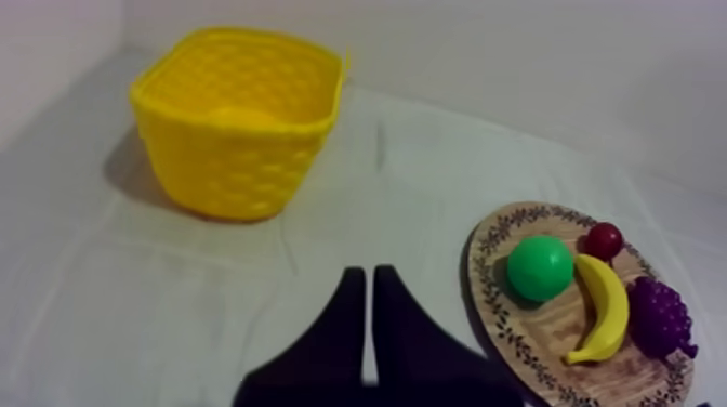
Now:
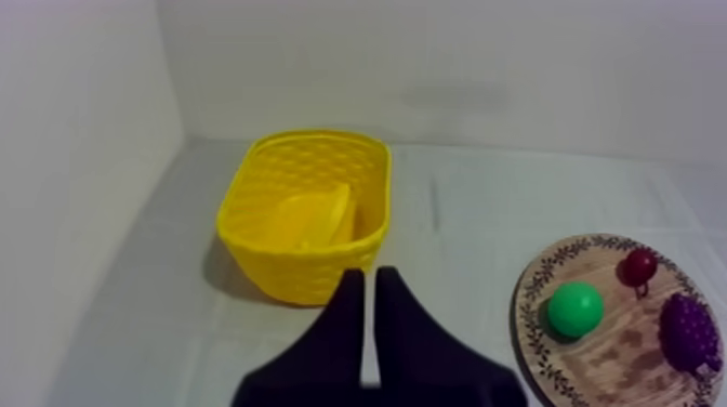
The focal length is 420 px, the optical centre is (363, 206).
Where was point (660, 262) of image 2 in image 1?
[623, 244]
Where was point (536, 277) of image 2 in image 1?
[491, 232]
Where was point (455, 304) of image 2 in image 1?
[397, 246]
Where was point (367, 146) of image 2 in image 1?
[318, 60]
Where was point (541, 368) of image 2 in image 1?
[500, 330]
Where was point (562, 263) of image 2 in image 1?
[519, 225]
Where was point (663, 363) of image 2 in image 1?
[631, 346]
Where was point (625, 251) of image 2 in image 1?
[585, 228]
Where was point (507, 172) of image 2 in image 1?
[461, 132]
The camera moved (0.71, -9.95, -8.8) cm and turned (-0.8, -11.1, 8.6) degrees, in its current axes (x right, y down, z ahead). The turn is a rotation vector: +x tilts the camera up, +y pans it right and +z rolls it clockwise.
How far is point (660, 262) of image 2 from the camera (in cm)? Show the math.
In image 1: (623, 244)
Lens distortion: too large to triangulate
Depth ≈ 52.3 cm
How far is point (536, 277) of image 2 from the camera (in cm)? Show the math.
In image 1: (491, 232)
Lens distortion: too large to triangulate
Depth ≈ 51.6 cm
